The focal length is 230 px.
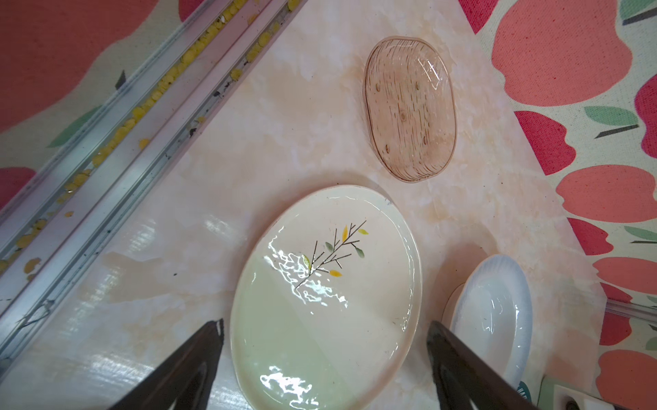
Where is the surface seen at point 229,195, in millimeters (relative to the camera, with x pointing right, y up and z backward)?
(-74, 4, -180)

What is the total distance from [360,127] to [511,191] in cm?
33.9

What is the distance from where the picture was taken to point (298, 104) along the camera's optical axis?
20.8 cm

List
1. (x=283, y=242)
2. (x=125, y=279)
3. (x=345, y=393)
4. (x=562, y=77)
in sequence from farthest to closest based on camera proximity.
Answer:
(x=562, y=77)
(x=345, y=393)
(x=283, y=242)
(x=125, y=279)

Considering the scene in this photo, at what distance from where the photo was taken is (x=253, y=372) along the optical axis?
18.9cm

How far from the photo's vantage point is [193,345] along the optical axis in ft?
0.256

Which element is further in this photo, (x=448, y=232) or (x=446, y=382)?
(x=448, y=232)

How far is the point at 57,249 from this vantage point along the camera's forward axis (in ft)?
0.467

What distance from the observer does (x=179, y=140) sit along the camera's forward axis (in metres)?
0.171

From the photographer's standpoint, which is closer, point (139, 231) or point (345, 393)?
point (139, 231)

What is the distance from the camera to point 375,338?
0.253m

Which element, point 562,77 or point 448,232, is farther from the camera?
point 562,77

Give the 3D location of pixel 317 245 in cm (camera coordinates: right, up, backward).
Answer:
(-0.6, -4.0, -21.7)

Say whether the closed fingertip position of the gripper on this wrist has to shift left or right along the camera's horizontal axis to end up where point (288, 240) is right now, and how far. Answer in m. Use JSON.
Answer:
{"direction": "left", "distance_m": 0.031}

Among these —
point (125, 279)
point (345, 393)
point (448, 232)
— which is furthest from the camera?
point (448, 232)

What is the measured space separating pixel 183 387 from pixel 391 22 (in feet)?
1.096

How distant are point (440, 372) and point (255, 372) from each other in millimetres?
163

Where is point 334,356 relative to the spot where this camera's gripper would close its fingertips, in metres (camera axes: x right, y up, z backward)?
(0.010, -0.094, -0.132)

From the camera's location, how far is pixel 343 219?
9.07 inches

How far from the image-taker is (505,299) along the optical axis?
34.9 cm

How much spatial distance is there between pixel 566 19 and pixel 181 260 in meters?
0.509

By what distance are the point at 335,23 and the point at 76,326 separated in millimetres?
300

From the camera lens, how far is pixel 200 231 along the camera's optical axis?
17.1 cm

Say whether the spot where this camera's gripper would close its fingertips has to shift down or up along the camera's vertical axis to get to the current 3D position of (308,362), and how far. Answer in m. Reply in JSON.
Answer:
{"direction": "down", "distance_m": 0.090}

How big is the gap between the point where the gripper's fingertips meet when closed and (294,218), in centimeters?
11.7

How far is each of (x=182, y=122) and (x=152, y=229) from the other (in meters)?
0.077

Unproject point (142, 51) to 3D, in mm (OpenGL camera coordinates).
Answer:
(-140, 108, -177)
